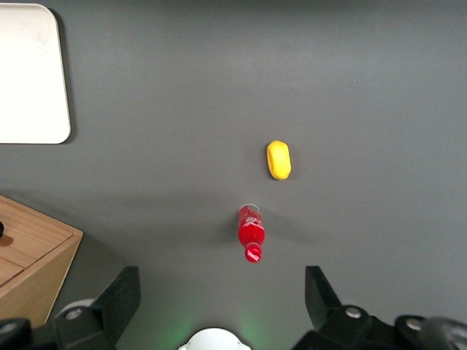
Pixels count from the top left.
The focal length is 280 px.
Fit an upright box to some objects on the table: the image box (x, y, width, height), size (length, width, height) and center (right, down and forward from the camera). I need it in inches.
1. red bottle: [238, 204, 28, 59], [1.9, 1.5, 7.4], [1.3, 4.0, 21.7] in
2. yellow object: [267, 141, 24, 39], [3.1, 1.8, 1.8], [3.7, -1.3, 23.3] in

